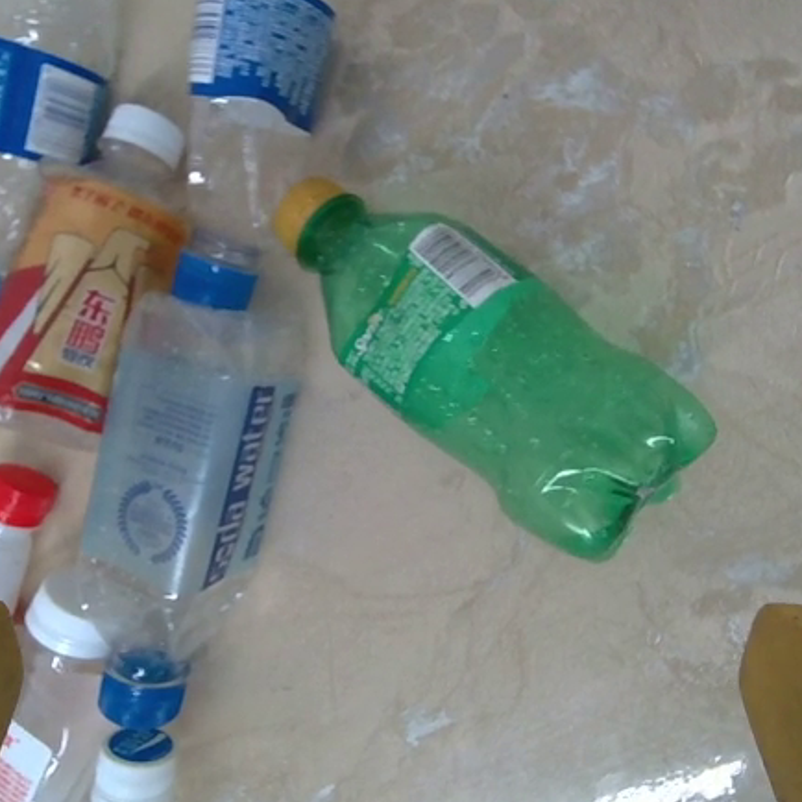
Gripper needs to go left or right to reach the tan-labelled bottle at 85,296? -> My answer: left.
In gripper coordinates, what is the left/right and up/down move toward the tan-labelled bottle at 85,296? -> It's 0.108 meters left and 0.021 meters down in the gripper's frame.
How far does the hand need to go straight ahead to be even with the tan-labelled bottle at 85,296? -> Around 0.178 meters to go.
